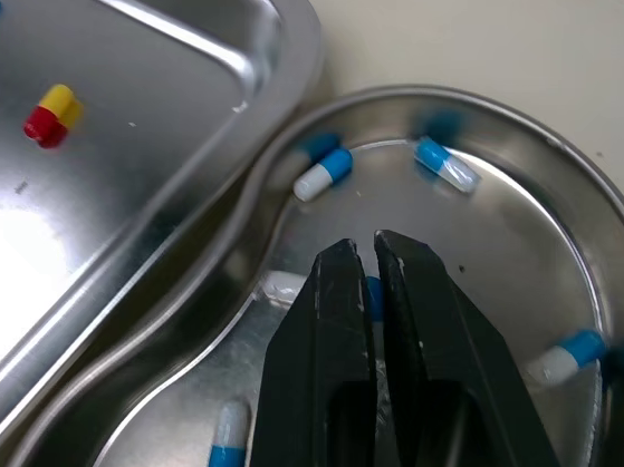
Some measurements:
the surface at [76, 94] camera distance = 161 mm.
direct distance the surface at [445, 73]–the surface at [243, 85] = 73 mm.
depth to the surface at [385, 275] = 90 mm.
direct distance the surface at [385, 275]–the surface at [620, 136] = 106 mm.
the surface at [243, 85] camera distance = 157 mm.
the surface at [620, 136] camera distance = 137 mm.
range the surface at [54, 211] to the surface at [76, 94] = 50 mm.
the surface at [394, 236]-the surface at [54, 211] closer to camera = The surface at [394, 236].
